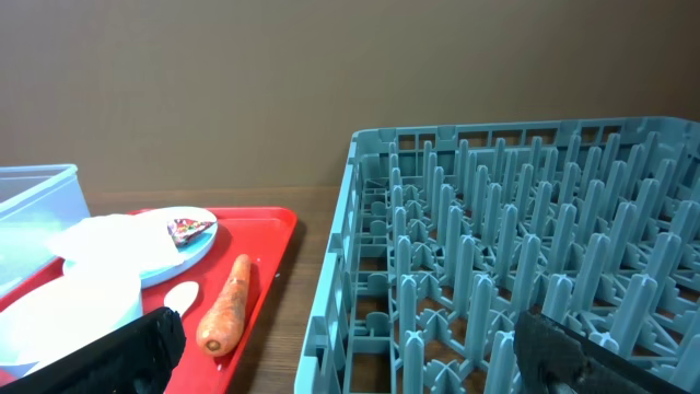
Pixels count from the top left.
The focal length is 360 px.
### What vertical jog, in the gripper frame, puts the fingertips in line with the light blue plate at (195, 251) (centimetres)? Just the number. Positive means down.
17.2

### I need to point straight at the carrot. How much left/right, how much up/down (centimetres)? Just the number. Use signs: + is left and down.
(10.7, 15.6)

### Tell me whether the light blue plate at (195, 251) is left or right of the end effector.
left

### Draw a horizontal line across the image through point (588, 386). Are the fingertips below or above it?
above

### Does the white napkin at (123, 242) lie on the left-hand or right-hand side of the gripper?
left

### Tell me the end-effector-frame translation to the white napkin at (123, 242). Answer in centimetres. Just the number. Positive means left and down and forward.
(27.2, 15.6, 29.0)

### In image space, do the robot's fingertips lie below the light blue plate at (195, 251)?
yes

